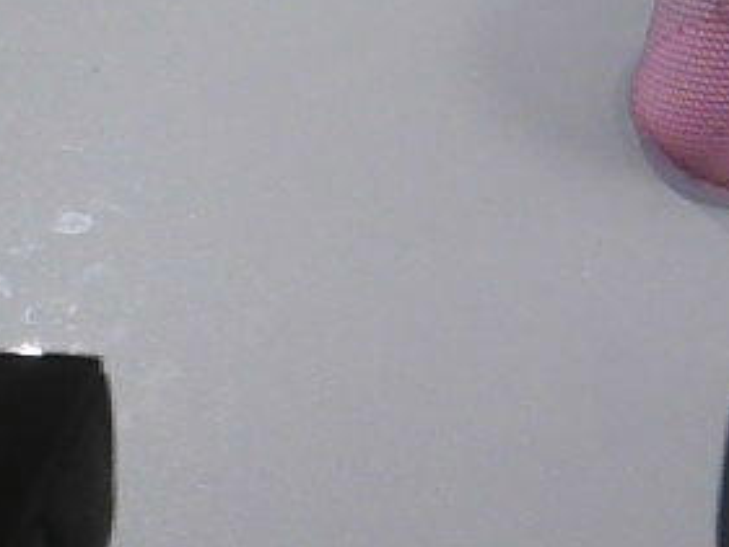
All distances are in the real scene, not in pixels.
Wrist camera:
Input: How long would a straight line from pixel (x=686, y=351) to pixel (x=483, y=14) be?
Output: About 149 millimeters
Input: What depth does the camera see pixel (x=618, y=143) at?
Output: About 422 millimeters
Input: From the camera, how far is pixel (x=299, y=543)?
Output: About 351 millimeters
Input: Pixel (x=413, y=185) is how far from the camera?
Output: About 413 millimeters
